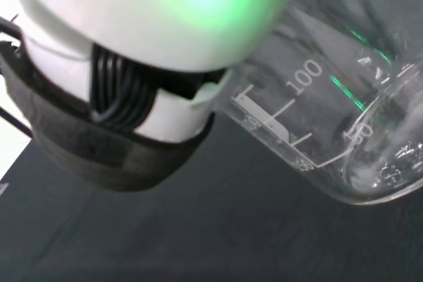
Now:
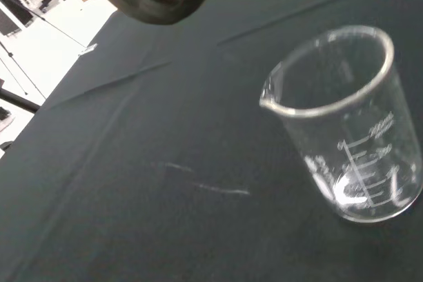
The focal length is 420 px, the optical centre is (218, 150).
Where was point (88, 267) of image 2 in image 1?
[134, 228]
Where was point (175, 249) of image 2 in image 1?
[239, 207]
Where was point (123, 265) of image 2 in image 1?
[174, 225]
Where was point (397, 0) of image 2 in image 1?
out of view
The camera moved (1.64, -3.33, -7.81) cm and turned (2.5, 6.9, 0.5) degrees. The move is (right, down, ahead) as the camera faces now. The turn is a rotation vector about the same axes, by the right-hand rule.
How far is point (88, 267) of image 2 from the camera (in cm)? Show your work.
Match in image 1: (134, 228)
Lens distortion: small
Corrected for the turn = (134, 228) rotated by (-2.5, -6.9, -0.5) degrees = (80, 251)
Parallax in y = 251 - 267 = -16 px
Pixels from centre = 251 - 150 = 101 px
Depth = (focal length × move down - pixels from centre × move ahead) / parallax = (420 × (-3.33) - 101 × (-7.81)) / (-16) = (-1398.6 - (-788.81)) / (-16) = -609.79 / (-16) = 38.1 cm
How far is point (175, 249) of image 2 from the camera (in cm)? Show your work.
Match in image 1: (239, 207)
Lens distortion: small
Corrected for the turn = (239, 207) rotated by (-2.5, -6.9, -0.5) degrees = (189, 226)
Parallax in y = 226 - 249 = -23 px
Pixels from centre = 226 - 150 = 76 px
Depth = (focal length × move down - pixels from centre × move ahead) / parallax = (420 × (-3.33) - 76 × (-7.81)) / (-23) = (-1398.6 - (-593.56)) / (-23) = -805.04 / (-23) = 35.0 cm
